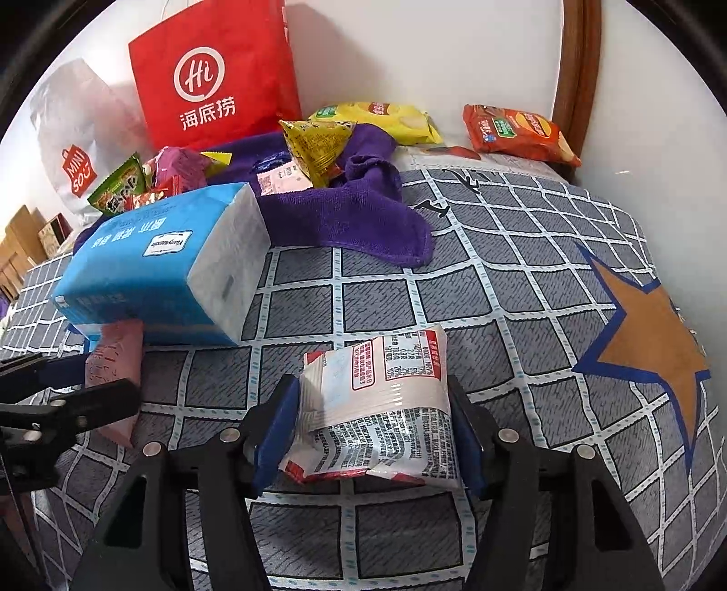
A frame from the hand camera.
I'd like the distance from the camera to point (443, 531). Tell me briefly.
Roughly 76 mm.

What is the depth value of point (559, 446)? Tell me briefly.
Depth: 91 mm.

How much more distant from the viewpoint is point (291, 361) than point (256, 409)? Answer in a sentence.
My estimate is 42 mm.

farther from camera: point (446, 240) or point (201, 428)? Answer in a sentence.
That's point (446, 240).

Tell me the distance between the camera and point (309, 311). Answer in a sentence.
That's 150 mm.

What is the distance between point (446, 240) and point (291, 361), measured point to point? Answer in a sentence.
I'd say 125 mm.

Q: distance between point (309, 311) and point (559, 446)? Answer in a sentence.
I get 142 mm.

